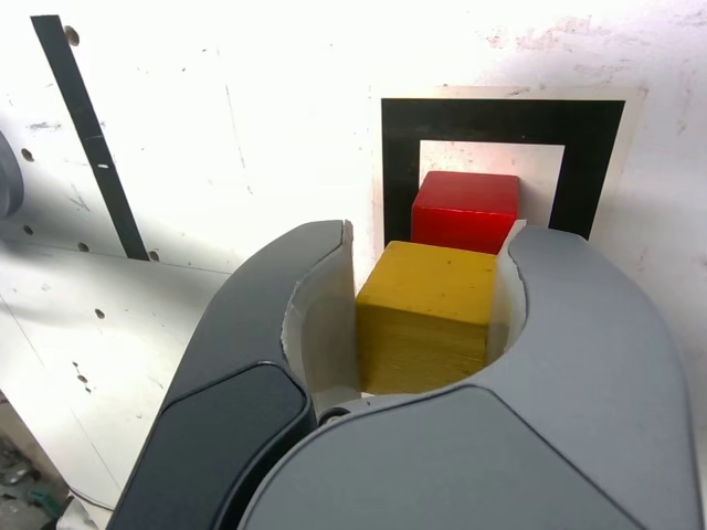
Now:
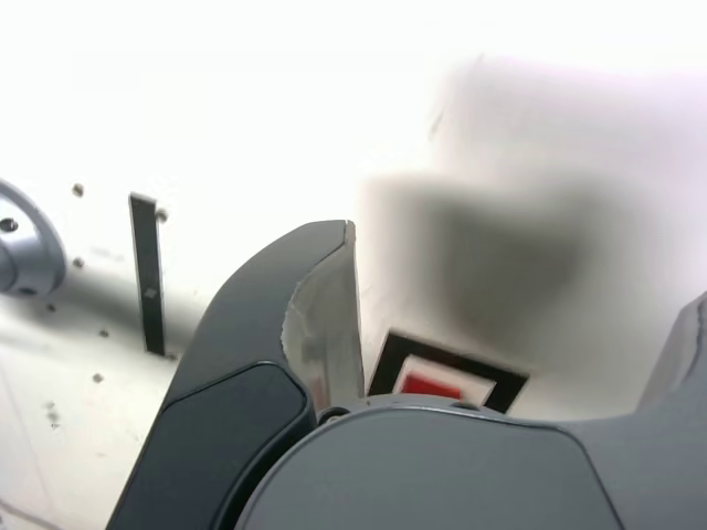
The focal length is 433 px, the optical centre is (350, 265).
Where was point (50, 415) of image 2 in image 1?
[80, 378]
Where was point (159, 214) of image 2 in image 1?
[69, 33]
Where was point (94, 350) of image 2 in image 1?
[83, 274]
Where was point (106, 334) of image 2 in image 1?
[86, 247]
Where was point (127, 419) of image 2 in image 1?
[144, 361]
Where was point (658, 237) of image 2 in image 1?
out of view
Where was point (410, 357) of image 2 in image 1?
[424, 145]
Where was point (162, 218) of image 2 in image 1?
[74, 37]
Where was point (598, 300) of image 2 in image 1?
out of view
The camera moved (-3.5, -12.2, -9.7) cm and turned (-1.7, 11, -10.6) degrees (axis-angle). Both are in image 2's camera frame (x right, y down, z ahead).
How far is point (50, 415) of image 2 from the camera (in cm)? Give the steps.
Match in image 1: (80, 378)
Lens distortion: small
Corrected for the turn = (80, 378) rotated by (1.7, -11, 10.6) degrees = (-69, 314)
Parallax in x = -69 - 50 = -119 px
Pixels from centre = -69 - 350 = -419 px
Depth = (focal length * move right - pixels from centre * move ahead) / parallax = (433 * (-3.5) - (-419) * (-9.7)) / (-119) = (-1515.5 - 4064.3) / (-119) = -5579.8 / (-119) = 46.9 cm
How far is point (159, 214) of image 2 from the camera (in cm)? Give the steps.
Match in image 1: (69, 33)
Lens distortion: small
Corrected for the turn = (69, 33) rotated by (1.7, -11, 10.6) degrees = (-13, -87)
Parallax in y = -87 - 214 = -301 px
Pixels from centre = -87 - 265 = -352 px
Depth = (focal length * move down - pixels from centre * move ahead) / parallax = (433 * (-12.2) - (-352) * (-9.7)) / (-301) = (-5282.6 - 3414.4) / (-301) = -8697 / (-301) = 28.9 cm
